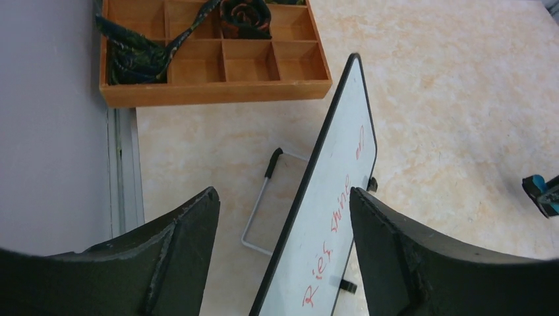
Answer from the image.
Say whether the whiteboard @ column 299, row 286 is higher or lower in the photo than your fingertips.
lower

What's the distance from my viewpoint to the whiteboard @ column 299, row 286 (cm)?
24.4 centimeters

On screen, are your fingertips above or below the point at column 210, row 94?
below

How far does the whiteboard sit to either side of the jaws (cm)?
1.3 centimeters right

